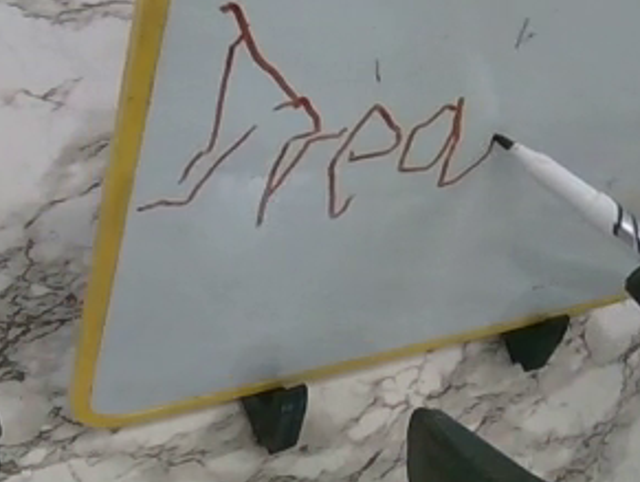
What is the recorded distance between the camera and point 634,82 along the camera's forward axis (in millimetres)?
283

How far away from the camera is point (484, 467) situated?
0.372 ft

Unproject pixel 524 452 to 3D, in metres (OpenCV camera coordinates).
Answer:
(0.096, 0.100, 0.410)

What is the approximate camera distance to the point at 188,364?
0.286 meters

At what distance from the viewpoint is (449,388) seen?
0.399 metres

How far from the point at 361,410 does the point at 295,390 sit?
0.057 m

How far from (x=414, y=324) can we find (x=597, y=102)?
0.111m

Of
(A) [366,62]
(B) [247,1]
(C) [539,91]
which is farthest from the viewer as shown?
(C) [539,91]

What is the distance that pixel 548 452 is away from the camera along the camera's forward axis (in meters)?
0.417

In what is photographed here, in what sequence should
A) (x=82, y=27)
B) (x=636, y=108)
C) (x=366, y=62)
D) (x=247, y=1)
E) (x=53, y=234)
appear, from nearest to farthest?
(x=247, y=1) < (x=366, y=62) < (x=636, y=108) < (x=53, y=234) < (x=82, y=27)

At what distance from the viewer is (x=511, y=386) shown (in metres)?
0.417

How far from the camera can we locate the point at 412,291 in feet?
1.060

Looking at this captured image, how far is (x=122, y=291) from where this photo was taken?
23.9 cm

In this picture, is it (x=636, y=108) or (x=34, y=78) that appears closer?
(x=636, y=108)

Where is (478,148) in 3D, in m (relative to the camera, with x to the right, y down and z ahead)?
(0.047, -0.027, 0.269)

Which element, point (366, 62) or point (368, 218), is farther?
point (368, 218)

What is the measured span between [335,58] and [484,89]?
2.24 inches

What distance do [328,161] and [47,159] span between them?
145 millimetres

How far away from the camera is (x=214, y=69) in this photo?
7.62 inches

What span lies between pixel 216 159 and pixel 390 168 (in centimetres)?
6.0

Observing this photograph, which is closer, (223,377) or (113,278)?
(113,278)

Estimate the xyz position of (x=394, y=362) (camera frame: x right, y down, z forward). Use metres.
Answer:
(0.033, 0.055, 0.389)

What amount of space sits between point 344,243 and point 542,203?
0.271ft
